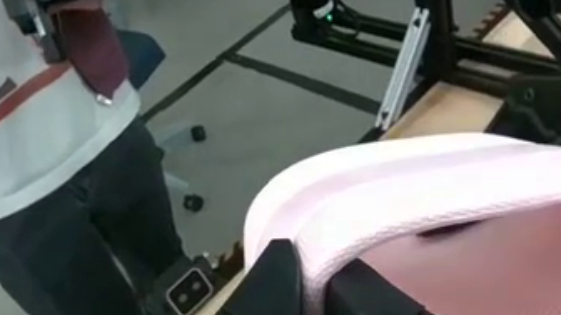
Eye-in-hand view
camera proximity pixel x=518, y=252 vs the person at x=20, y=72 = pixel x=518, y=252
camera proximity pixel x=206, y=264 vs pixel x=32, y=274 = pixel x=206, y=264
camera proximity pixel x=416, y=195 vs pixel x=214, y=294 = pixel x=416, y=195
camera proximity pixel x=169, y=112 vs pixel x=229, y=259 = pixel x=229, y=259
3D distance between the person at x=20, y=72 and pixel x=214, y=294 (mm) = 372
straight-line distance pixel x=206, y=264 to pixel x=169, y=112 (mm) = 1907
